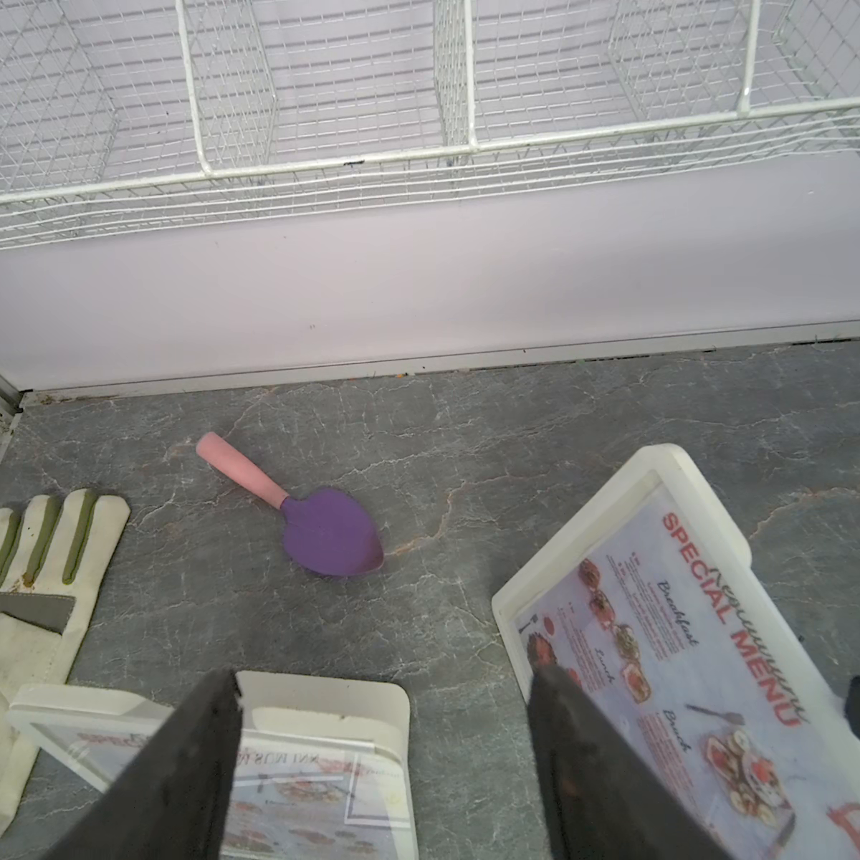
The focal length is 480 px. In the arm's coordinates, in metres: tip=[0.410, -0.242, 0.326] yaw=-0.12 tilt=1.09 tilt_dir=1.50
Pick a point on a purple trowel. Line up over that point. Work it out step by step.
Purple trowel: at (331, 542)
Spot straight below the gripper: (397, 741)
Offset right in the image ≈ -0.063 m
Offset up in the image ≈ 0.159 m
Image right, in the arm's axes = (cos(yaw), sin(yaw)) = (cos(-0.12), sin(-0.12)) = (0.993, -0.120)
Image up, in the arm's axes = (-sin(yaw), cos(yaw)) = (0.120, 0.993)
Move = offset right * image right + offset up * image up = -0.063 * (0.993, -0.120) + 0.159 * (0.120, 0.993) = (-0.043, 0.165) m
Target = tip + move = (0.410, -0.242) + (-0.043, 0.165) = (0.367, -0.077) m
Distance to move = sqrt((-0.043)^2 + 0.165^2) = 0.171 m
Lined up before the move (within 0.02 m)? 0.171 >= 0.02, so no
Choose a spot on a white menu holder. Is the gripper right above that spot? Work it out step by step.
White menu holder: at (321, 777)
Spot straight below the gripper: (397, 741)
Offset right in the image ≈ -0.031 m
Offset up in the image ≈ -0.010 m
Image right, in the arm's axes = (cos(yaw), sin(yaw)) = (cos(-0.12), sin(-0.12)) = (0.993, -0.120)
Image up, in the arm's axes = (-sin(yaw), cos(yaw)) = (0.120, 0.993)
Move = offset right * image right + offset up * image up = -0.031 * (0.993, -0.120) + (-0.010) * (0.120, 0.993) = (-0.032, -0.006) m
Target = tip + move = (0.410, -0.242) + (-0.032, -0.006) = (0.378, -0.248) m
Distance to move = sqrt((-0.032)^2 + (-0.006)^2) = 0.033 m
Lined up (within 0.02 m)? 0.033 >= 0.02, so no
